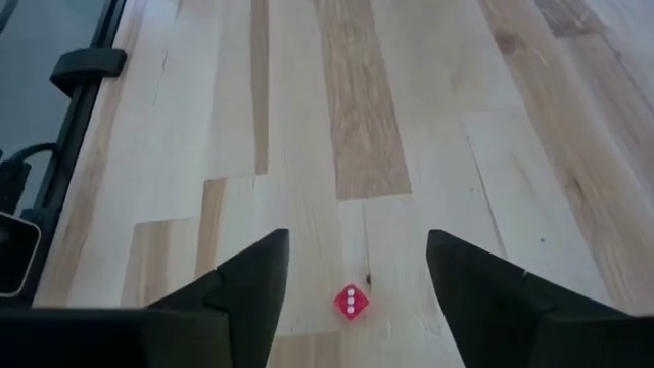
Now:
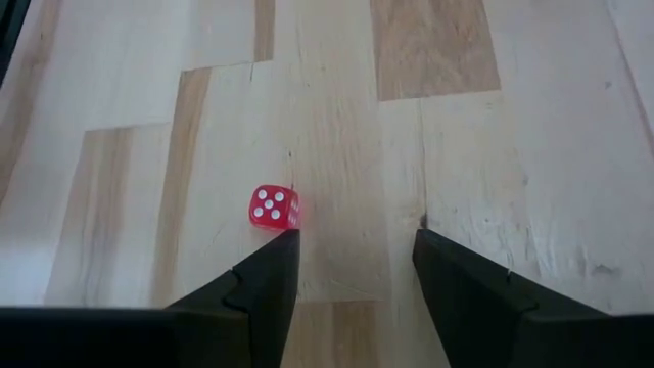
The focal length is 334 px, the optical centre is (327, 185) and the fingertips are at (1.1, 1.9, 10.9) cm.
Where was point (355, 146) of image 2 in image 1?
[324, 233]
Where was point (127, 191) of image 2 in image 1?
[169, 267]
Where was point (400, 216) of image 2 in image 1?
[353, 273]
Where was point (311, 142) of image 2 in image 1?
[295, 230]
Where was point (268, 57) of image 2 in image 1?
[264, 171]
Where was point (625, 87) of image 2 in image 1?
[481, 192]
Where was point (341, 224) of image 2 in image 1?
[317, 282]
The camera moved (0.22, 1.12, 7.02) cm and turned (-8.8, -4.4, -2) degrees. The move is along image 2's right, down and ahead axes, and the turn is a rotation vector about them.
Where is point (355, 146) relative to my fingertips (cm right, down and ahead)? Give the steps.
In image 1: (324, 233)
Lens distortion: small
With the camera's turn undone = (324, 233) rotated by (8.8, 4.4, 2) degrees = (349, 182)
Parallax in y = 182 − 146 = 36 px
Pixels from centre = 182 − 185 = -3 px
Depth = (focal length × move down − pixels from centre × move ahead) ÷ parallax = (334 × 1.12 − (-3) × 7.02) ÷ 36 = (374.08 − (-21.06)) ÷ 36 = 395.14 ÷ 36 = 11.0 cm
Right of the camera = (x − centre x) × depth ÷ focal length = (355 − 327) × 11.0 ÷ 334 = 0.9 cm
Down from the camera = (y − centre y) × depth ÷ focal length = (146 − 185) × 11.0 ÷ 334 = -1.3 cm
From the fingertips = (right, down, depth) − fingertips = (0.9, -1.3, 11.0) − (1.1, 1.9, 10.9) = (-0.2, -3.2, 0.1) cm
Between the fingers? no
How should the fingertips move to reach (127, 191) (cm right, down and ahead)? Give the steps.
In image 1: (169, 267)
Lens distortion: small
With the camera's turn undone = (169, 267) rotated by (8.8, 4.4, 2) degrees = (201, 208)
Parallax in x = 201 − 127 = 74 px
Pixels from centre = 201 − 327 = -126 px
Depth = (focal length × move right − pixels from centre × move ahead) ÷ parallax = (334 × 0.22 − (-126) × 7.02) ÷ 74 = (73.48 − (-884.52)) ÷ 74 = 958 ÷ 74 = 12.9 cm
Right of the camera = (x − centre x) × depth ÷ focal length = (127 − 327) × 12.9 ÷ 334 = -7.7 cm
Down from the camera = (y − centre y) × depth ÷ focal length = (191 − 185) × 12.9 ÷ 334 = 0.2 cm
From the fingertips = (right, down, depth) − fingertips = (-7.7, 0.2, 12.9) − (1.1, 1.9, 10.9) = (-8.8, -1.7, 2.0) cm
Between the fingers? no
